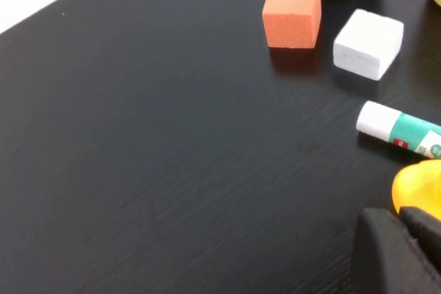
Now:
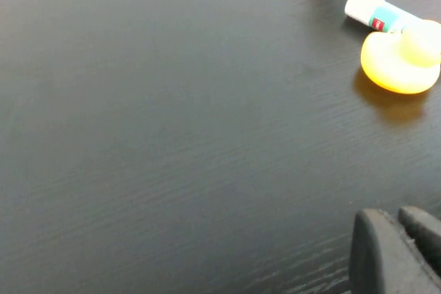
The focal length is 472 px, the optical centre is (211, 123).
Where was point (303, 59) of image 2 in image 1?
[329, 209]
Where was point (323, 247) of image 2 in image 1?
out of view
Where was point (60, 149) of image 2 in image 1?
out of view
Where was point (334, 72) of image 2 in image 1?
hidden
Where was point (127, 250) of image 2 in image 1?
out of view
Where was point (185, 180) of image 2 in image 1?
out of view
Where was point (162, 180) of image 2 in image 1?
out of view
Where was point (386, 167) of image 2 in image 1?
out of view
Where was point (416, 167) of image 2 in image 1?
out of view
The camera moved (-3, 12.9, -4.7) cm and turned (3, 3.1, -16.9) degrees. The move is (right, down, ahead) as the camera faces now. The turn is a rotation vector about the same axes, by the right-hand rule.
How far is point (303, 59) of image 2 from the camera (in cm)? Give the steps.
Match in image 1: (329, 209)
Lens distortion: small
Corrected for the turn = (329, 209) rotated by (-3, -3.1, 16.9) degrees = (270, 261)
Shift in y = 261 − 59 = 202 px
Pixels from centre = 261 − 123 = 138 px
Depth = (focal length × move down − pixels from centre × move ahead) / shift = (472 × 12.9 − 138 × (-4.7)) / 202 = (6088.8 − (-648.6)) / 202 = 6737.4 / 202 = 33.4 cm
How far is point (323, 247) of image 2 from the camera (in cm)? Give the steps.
Match in image 1: out of view, so can't triangulate
Estimated depth ≈ 23.9 cm
